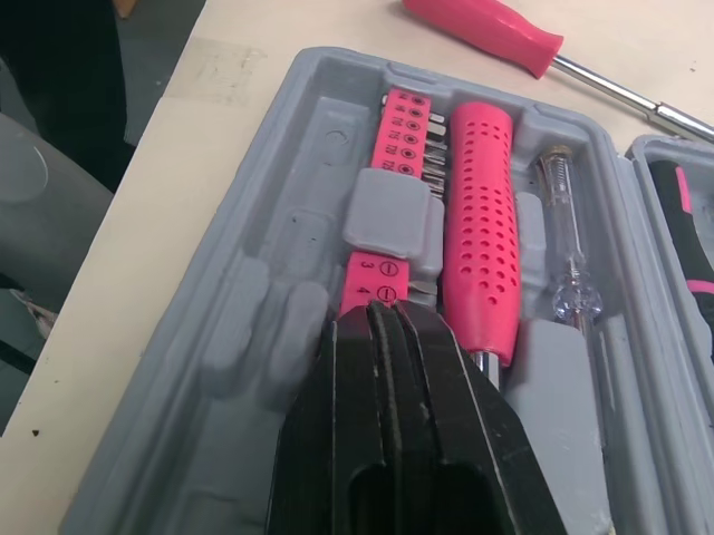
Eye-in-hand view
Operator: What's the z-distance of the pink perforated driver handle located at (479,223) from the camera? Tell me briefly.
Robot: That's 124 millimetres.
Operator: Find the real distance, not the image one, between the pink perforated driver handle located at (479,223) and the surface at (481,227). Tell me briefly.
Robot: That's roughly 2 millimetres.
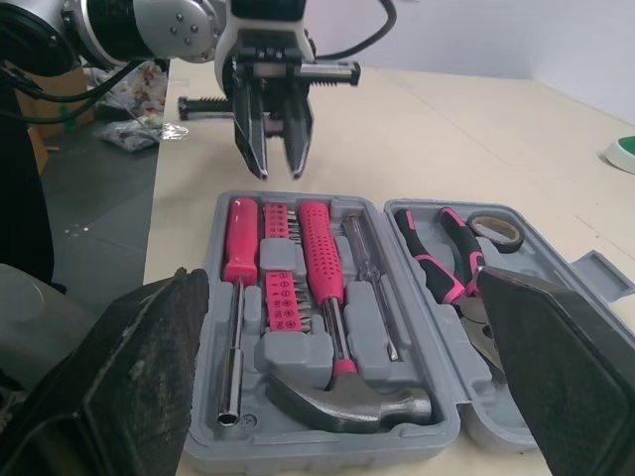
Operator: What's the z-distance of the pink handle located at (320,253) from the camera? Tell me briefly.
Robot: That's 251 millimetres.
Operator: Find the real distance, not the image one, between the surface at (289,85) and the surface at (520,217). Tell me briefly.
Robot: That's roughly 216 millimetres.
